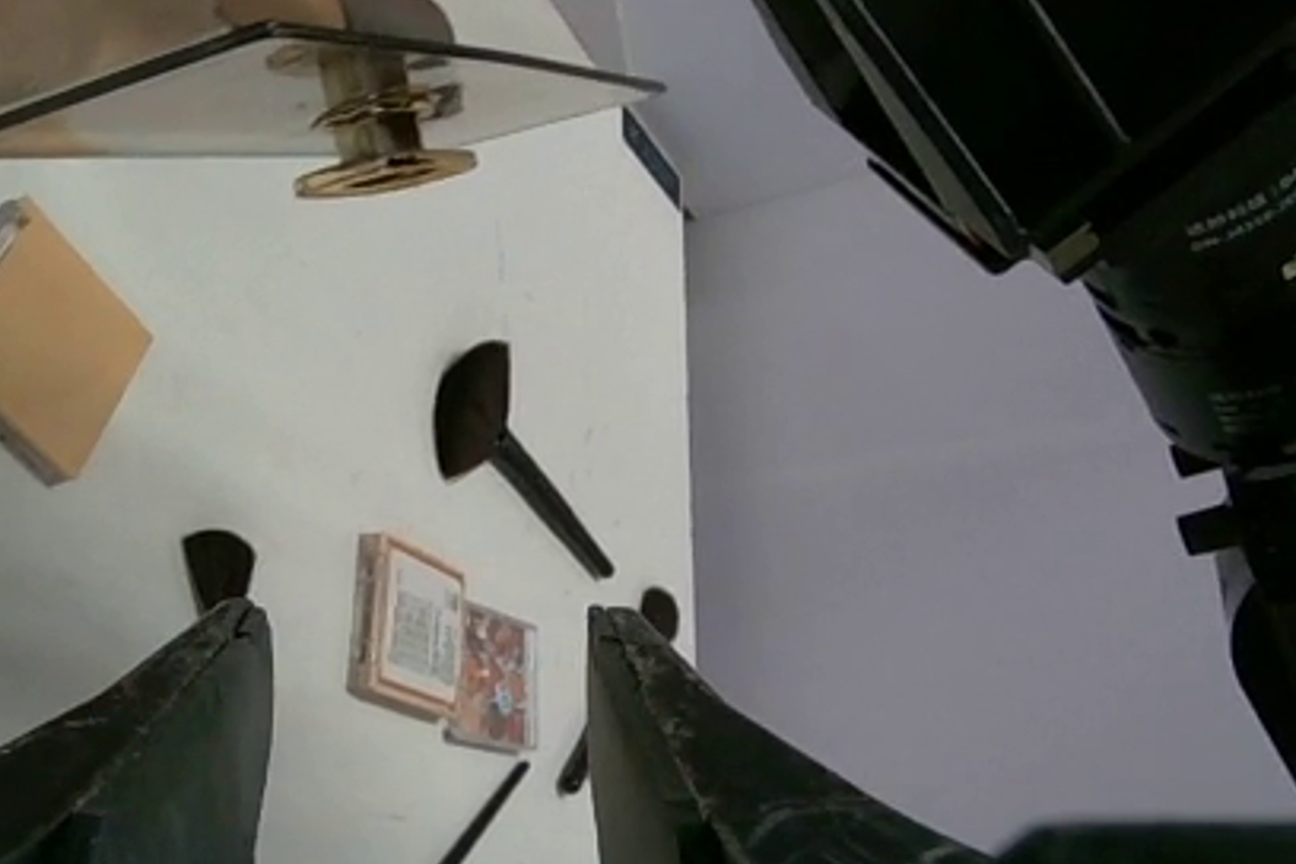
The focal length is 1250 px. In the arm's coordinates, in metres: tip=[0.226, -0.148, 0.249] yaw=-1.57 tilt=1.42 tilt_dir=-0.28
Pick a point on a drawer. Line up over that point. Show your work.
Drawer: pixel (214, 71)
Going straight down, the gripper lands: left of the image
Offset right in the image ≈ -0.018 m (as if seen from straight overhead; perspective puts the point's pixel right of the landing spot)
Offset up in the image ≈ 0.081 m
Image right, in the arm's axes = (cos(yaw), sin(yaw)) = (cos(-1.57), sin(-1.57)) = (0.001, -1.000)
Image up, in the arm's axes = (-sin(yaw), cos(yaw)) = (1.000, 0.001)
Move = offset right * image right + offset up * image up = -0.018 * (0.001, -1.000) + 0.081 * (1.000, 0.001) = (0.081, 0.018) m
Target = tip + move = (0.226, -0.148) + (0.081, 0.018) = (0.307, -0.130) m
Length of the move = sqrt(0.081^2 + 0.018^2) = 0.083 m
Lined up to begin with (within 0.02 m)? 0.083 >= 0.02, so no
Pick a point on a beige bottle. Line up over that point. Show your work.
Beige bottle: pixel (119, 4)
Going straight down, the gripper lands: left of the image
Offset right in the image ≈ -0.030 m (as if seen from straight overhead; perspective puts the point's pixel right of the landing spot)
Offset up in the image ≈ 0.086 m
Image right, in the arm's axes = (cos(yaw), sin(yaw)) = (cos(-1.57), sin(-1.57)) = (0.001, -1.000)
Image up, in the arm's axes = (-sin(yaw), cos(yaw)) = (1.000, 0.001)
Move = offset right * image right + offset up * image up = -0.030 * (0.001, -1.000) + 0.086 * (1.000, 0.001) = (0.086, 0.030) m
Target = tip + move = (0.226, -0.148) + (0.086, 0.030) = (0.312, -0.118) m
Length of the move = sqrt(0.086^2 + 0.030^2) = 0.091 m
Lined up to begin with (within 0.02 m)? 0.091 >= 0.02, so no
